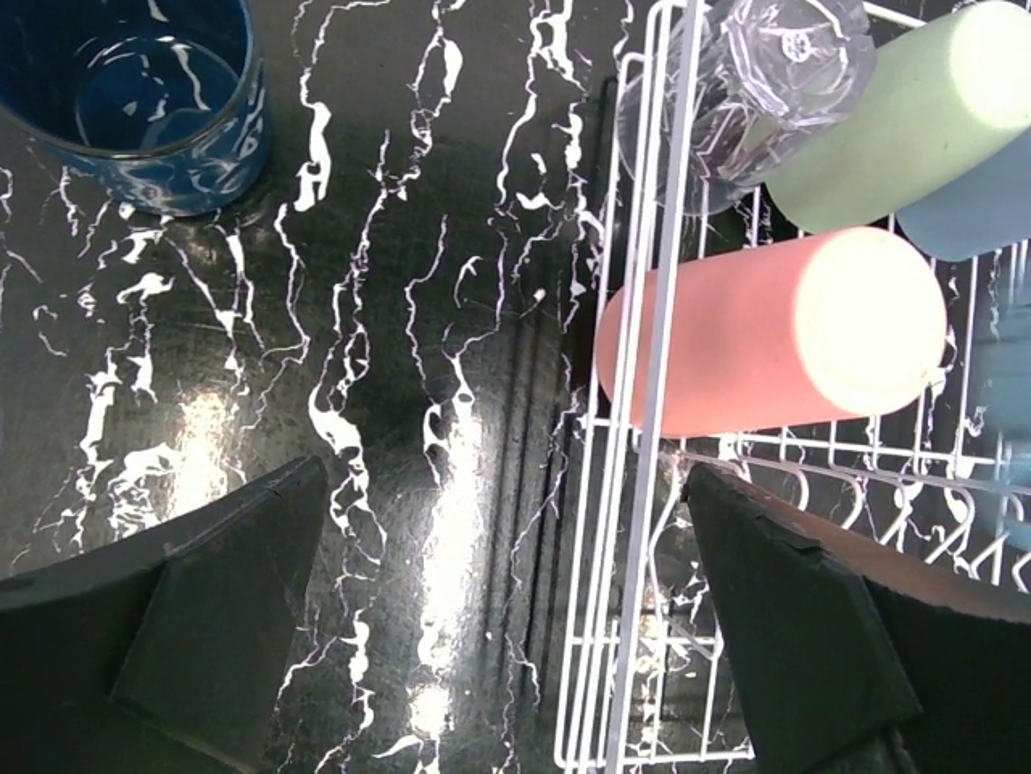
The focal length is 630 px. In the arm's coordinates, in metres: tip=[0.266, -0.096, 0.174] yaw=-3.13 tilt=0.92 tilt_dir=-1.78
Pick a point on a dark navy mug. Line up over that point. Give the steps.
Dark navy mug: at (140, 89)
Going straight down, the gripper lands at: (420, 437)
Error right in the picture ~ -0.125 m
Error up in the picture ~ 0.152 m
Picture right, in the arm's axes = (cos(yaw), sin(yaw)) = (cos(-3.13), sin(-3.13)) = (-1.000, -0.012)
Picture up, in the arm's axes = (-sin(yaw), cos(yaw)) = (0.012, -1.000)
Move = error right * picture right + error up * picture up = -0.125 * (-1.000, -0.012) + 0.152 * (0.012, -1.000) = (0.127, -0.150) m
Goal = tip + move = (0.266, -0.096) + (0.127, -0.150) = (0.393, -0.246) m
Length of the move = sqrt(0.127**2 + (-0.150)**2) = 0.197 m
Lined up to begin with (within 0.02 m)? 0.197 >= 0.02, so no
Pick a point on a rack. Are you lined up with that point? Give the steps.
Rack: at (904, 479)
Going straight down, the gripper lands at: (420, 437)
Error right in the picture ~ 0.297 m
Error up in the picture ~ -0.027 m
Picture right, in the arm's axes = (cos(yaw), sin(yaw)) = (cos(-3.13), sin(-3.13)) = (-1.000, -0.012)
Picture up, in the arm's axes = (-sin(yaw), cos(yaw)) = (0.012, -1.000)
Move = error right * picture right + error up * picture up = 0.297 * (-1.000, -0.012) + (-0.027) * (0.012, -1.000) = (-0.297, 0.023) m
Goal = tip + move = (0.266, -0.096) + (-0.297, 0.023) = (-0.031, -0.073) m
Length of the move = sqrt((-0.297)**2 + 0.023**2) = 0.298 m
Lined up (within 0.02 m)? 0.298 >= 0.02, so no
